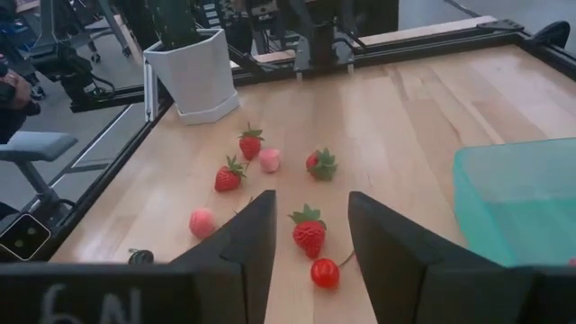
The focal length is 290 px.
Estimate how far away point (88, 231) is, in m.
0.384
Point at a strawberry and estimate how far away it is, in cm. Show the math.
Pixel: (309, 233)
Edge pixels: (293, 238), (325, 225)
Size in the image = √((325 − 293)² + (238 − 225)²) = 35 px
Actual size ≈ 3.4 cm
Distance = focal length × actual size / size in the image = 290 × 3.4 / 35 = 28.2 cm
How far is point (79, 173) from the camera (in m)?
2.270
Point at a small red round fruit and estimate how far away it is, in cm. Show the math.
Pixel: (325, 271)
Edge pixels: (324, 258), (324, 287)
Size in the image = 287 − 258 = 29 px
Actual size ≈ 2.4 cm
Distance = focal length × actual size / size in the image = 290 × 2.4 / 29 = 24.0 cm
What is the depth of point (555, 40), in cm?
49.6
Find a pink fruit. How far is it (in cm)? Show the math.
Pixel: (201, 224)
Edge pixels: (189, 223), (212, 223)
Size in the image = 212 − 189 = 23 px
Actual size ≈ 2.6 cm
Distance = focal length × actual size / size in the image = 290 × 2.6 / 23 = 32.8 cm
